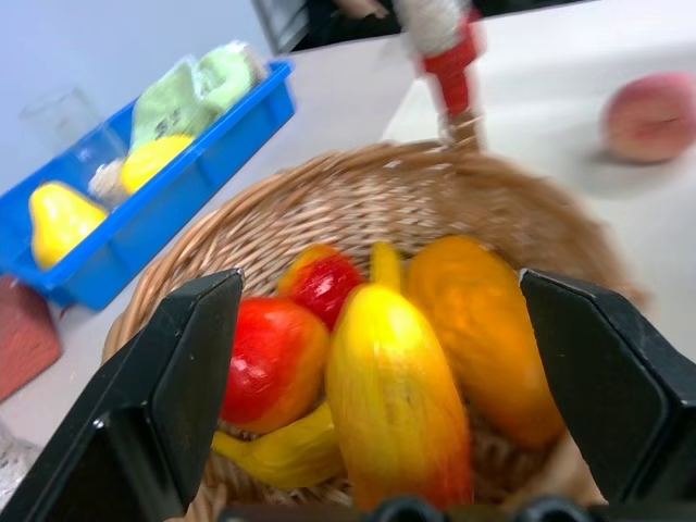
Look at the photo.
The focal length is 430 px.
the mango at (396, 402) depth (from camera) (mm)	148
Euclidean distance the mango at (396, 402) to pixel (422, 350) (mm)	22
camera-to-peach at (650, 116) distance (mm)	271
